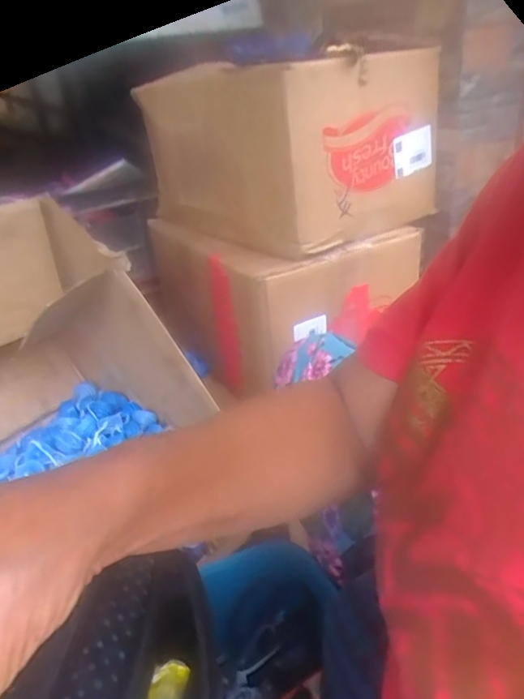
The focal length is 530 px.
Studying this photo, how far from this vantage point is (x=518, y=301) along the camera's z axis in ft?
0.665

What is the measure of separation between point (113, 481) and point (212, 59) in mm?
559

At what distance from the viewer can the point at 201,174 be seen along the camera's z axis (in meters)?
0.705

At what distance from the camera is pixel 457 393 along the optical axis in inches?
8.79

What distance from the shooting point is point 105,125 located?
2.330 feet

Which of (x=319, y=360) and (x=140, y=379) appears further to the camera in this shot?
(x=140, y=379)

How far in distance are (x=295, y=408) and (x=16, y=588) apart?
0.177 m

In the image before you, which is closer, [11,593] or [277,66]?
[11,593]

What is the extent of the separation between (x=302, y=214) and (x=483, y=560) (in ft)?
1.610

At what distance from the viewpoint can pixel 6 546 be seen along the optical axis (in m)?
0.141

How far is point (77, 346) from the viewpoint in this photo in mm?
809

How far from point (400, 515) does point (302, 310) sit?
43.4 centimetres

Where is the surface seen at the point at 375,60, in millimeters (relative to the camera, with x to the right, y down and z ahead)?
(130, -332, 614)

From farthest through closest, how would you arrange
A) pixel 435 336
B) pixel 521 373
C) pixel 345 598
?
pixel 345 598
pixel 435 336
pixel 521 373

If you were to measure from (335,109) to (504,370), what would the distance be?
0.489 metres

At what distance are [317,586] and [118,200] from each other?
62.1 cm

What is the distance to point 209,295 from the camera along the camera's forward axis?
766mm

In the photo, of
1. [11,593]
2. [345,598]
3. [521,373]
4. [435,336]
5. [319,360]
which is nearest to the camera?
[11,593]

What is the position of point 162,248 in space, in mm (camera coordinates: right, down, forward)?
(-159, -161, 853)

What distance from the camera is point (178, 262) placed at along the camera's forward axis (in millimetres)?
812

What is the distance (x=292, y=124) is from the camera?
569mm

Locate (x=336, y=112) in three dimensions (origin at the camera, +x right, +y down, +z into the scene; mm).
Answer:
(83, -266, 599)
